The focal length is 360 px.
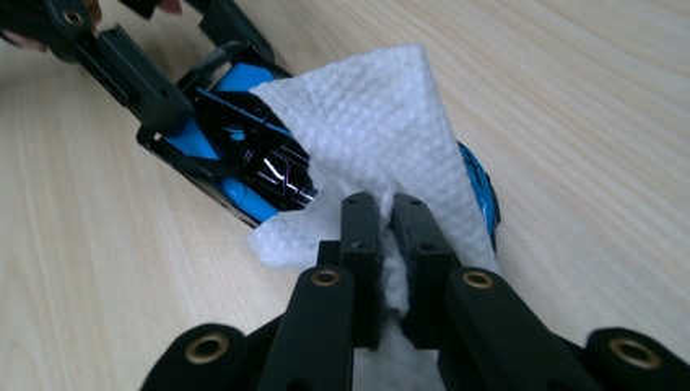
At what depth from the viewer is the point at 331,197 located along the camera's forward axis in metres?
0.105

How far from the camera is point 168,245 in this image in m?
0.157

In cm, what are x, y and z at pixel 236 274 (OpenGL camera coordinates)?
(-4.4, -3.2, -14.4)

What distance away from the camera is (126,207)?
17.2cm

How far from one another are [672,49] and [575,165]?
79 millimetres

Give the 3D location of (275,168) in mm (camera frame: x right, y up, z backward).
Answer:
(-27, 11, -141)

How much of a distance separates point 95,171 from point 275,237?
0.141 m

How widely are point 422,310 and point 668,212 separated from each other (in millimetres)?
112

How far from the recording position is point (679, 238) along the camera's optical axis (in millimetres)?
121

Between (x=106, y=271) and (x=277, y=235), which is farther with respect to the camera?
(x=106, y=271)

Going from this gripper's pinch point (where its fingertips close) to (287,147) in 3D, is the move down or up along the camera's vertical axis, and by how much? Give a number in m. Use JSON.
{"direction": "up", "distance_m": 0.026}

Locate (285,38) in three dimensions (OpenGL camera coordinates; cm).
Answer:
(-3.6, 9.6, -21.5)

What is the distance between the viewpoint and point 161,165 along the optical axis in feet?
0.597

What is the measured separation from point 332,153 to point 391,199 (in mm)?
23

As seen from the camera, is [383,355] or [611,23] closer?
[383,355]

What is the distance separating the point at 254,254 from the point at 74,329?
0.264 feet

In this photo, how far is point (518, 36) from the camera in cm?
18.0

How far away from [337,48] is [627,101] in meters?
0.142

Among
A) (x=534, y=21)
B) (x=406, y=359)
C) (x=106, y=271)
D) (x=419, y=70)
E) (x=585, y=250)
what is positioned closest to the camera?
(x=406, y=359)

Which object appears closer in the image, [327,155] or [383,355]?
[383,355]

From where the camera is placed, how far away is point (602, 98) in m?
0.153

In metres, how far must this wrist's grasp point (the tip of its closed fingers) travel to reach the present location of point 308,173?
0.027

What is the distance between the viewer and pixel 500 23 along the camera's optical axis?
0.613 ft

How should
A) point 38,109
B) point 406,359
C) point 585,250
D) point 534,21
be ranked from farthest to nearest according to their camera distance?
point 38,109 > point 534,21 > point 585,250 > point 406,359

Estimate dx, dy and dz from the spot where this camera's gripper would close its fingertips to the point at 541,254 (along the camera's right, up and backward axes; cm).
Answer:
(6.2, -1.5, -1.4)

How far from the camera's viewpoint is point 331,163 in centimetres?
10.6

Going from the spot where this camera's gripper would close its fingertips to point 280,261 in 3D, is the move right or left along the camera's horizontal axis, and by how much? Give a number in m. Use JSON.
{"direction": "left", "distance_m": 0.028}
